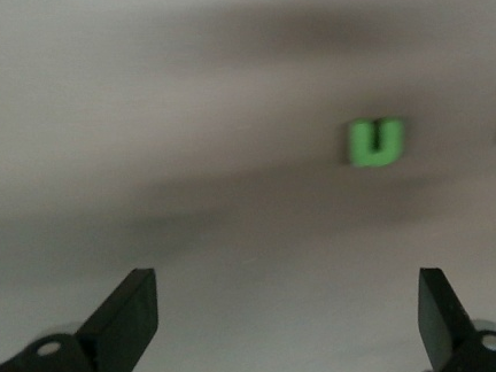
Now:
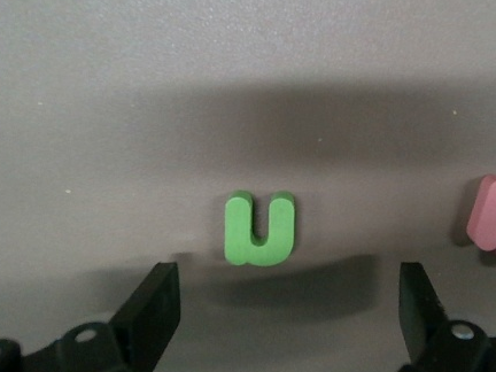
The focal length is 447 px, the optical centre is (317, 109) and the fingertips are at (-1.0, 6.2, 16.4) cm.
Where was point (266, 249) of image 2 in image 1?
[379, 156]
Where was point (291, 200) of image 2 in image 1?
[401, 122]
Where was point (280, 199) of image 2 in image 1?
[392, 122]
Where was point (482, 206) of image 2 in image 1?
out of view
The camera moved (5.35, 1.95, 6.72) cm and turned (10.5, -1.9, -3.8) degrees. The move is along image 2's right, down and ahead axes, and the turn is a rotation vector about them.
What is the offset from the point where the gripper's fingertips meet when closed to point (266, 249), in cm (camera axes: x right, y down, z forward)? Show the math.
Match in image 1: (379, 156)
Lens distortion: small
Without the rotation = (379, 156) rotated by (-10.5, 1.9, 3.8) degrees = (391, 247)
Parallax in x = 391 - 266 = 125 px
Pixels from centre = 391 - 317 = 74 px
Depth = (focal length * move right - pixels from centre * move ahead) / parallax = (447 * 5.35 - 74 * 6.72) / 125 = (2391.45 - 497.28) / 125 = 1894.17 / 125 = 15.2 cm
Right of the camera = (x - centre x) * depth / focal length = (266 - 317) * 15.2 / 447 = -1.7 cm
Down from the camera = (y - centre y) * depth / focal length = (249 - 109) * 15.2 / 447 = 4.8 cm
From the fingertips = (right, down, depth) - fingertips = (-1.7, 4.8, 15.2) - (-1.0, 6.2, 16.4) = (-0.7, -1.4, -1.2) cm
If I closed now, would that point be between the fingertips? maybe
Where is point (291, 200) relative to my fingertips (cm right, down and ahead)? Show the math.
Match in image 1: (401, 122)
Lens distortion: small
Without the rotation = (401, 122) rotated by (-10.5, 1.9, 3.8) degrees = (415, 212)
Parallax in x = 415 - 291 = 124 px
Pixels from centre = 415 - 317 = 98 px
Depth = (focal length * move right - pixels from centre * move ahead) / parallax = (447 * 5.35 - 98 * 6.72) / 124 = (2391.45 - 658.56) / 124 = 1732.89 / 124 = 14.0 cm
Right of the camera = (x - centre x) * depth / focal length = (291 - 317) * 14.0 / 447 = -0.8 cm
Down from the camera = (y - centre y) * depth / focal length = (200 - 109) * 14.0 / 447 = 2.9 cm
From the fingertips = (right, down, depth) - fingertips = (-0.8, 2.9, 14.0) - (-1.0, 6.2, 16.4) = (0.2, -3.3, -2.4) cm
If I closed now, would that point be between the fingertips? no
